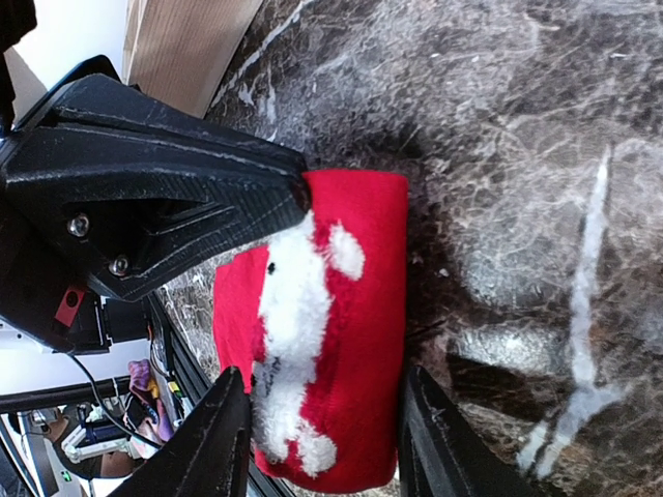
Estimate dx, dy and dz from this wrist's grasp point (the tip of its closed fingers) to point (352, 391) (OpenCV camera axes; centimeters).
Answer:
(0.6, 0.2, -0.7)

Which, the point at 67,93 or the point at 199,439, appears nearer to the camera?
the point at 199,439

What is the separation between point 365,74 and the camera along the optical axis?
9.5 centimetres

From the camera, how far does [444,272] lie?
81 millimetres

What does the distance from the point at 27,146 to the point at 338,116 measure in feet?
0.303

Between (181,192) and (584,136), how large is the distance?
0.279ft

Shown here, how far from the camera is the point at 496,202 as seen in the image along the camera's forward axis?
0.068 m

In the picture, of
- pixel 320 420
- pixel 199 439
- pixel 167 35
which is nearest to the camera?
pixel 199 439

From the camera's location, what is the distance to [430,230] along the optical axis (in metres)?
0.084

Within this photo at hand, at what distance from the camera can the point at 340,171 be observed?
0.080 metres

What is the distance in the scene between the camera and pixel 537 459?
61mm

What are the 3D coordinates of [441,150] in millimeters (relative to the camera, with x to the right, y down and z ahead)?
(28, -23, 78)

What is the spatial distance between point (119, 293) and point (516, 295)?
11.7 cm

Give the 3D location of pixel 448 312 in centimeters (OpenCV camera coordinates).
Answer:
(3.1, 1.5, 8.1)

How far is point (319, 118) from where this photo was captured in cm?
11.5

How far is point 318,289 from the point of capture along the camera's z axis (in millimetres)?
78

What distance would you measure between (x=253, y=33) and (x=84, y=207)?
0.119m

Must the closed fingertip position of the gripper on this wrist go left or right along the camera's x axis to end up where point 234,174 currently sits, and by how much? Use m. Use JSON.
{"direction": "left", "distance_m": 0.020}

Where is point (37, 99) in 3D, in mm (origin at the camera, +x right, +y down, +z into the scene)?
(-100, -53, 90)

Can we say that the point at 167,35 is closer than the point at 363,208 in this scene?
No

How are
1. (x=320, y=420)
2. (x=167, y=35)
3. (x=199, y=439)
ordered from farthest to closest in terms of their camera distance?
(x=167, y=35)
(x=320, y=420)
(x=199, y=439)

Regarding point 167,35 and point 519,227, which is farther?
point 167,35

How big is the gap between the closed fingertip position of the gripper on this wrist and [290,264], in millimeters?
28

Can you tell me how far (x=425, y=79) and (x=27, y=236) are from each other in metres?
0.117

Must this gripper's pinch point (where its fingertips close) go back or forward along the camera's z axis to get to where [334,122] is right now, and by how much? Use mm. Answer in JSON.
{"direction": "forward", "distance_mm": 28}

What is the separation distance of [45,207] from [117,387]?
0.697 metres

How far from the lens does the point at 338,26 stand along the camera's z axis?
101 mm
